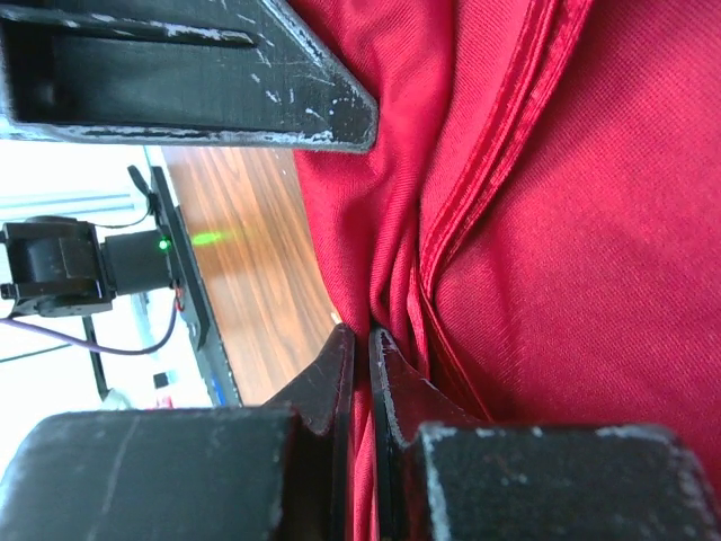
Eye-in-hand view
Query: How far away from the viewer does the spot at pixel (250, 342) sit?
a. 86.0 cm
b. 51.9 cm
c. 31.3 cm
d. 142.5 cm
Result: c
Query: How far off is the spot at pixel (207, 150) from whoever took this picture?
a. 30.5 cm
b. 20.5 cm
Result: a
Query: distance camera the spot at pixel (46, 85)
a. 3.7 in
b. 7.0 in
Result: a
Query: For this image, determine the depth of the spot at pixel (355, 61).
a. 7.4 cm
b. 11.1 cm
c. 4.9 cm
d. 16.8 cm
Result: b
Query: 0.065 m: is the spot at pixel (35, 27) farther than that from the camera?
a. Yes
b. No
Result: a
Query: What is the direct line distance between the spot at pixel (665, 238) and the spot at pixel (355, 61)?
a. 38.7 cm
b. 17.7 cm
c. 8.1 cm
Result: c
